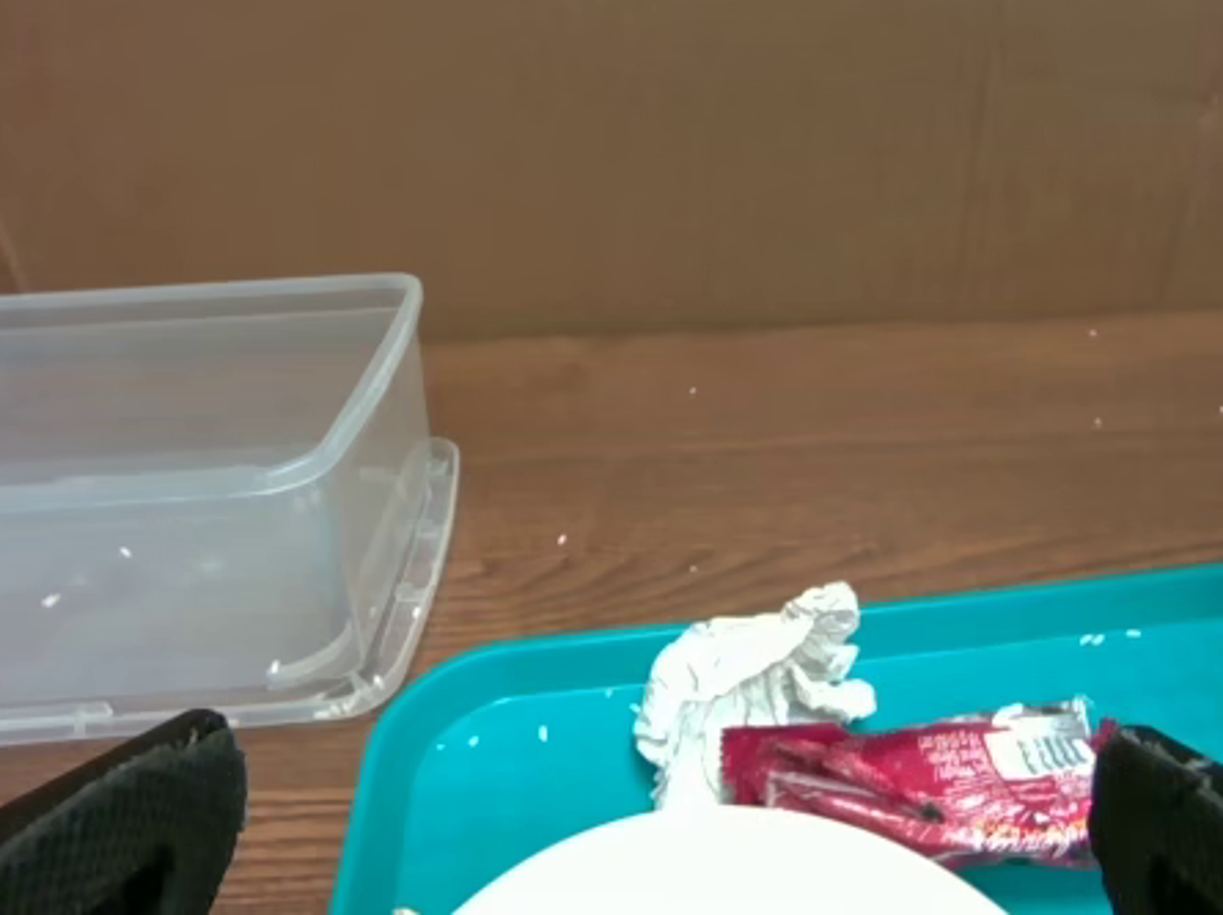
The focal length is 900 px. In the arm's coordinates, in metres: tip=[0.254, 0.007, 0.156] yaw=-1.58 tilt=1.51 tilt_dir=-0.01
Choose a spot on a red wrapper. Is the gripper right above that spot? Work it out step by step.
Red wrapper: at (963, 787)
Spot straight below the gripper: below the image
Gap right in the image ≈ 0.086 m
Gap up in the image ≈ 0.119 m
Image right, in the arm's axes = (cos(yaw), sin(yaw)) = (cos(-1.58), sin(-1.58)) = (-0.009, -1.000)
Image up, in the arm's axes = (-sin(yaw), cos(yaw)) = (1.000, -0.009)
Move = gap right * image right + gap up * image up = 0.086 * (-0.009, -1.000) + 0.119 * (1.000, -0.009) = (0.118, -0.087) m
New position = tip + move = (0.254, 0.007) + (0.118, -0.087) = (0.372, -0.080) m
Length of the move = sqrt(0.118^2 + (-0.087)^2) = 0.147 m
Lined up (within 0.02 m)? 0.147 >= 0.02, so no
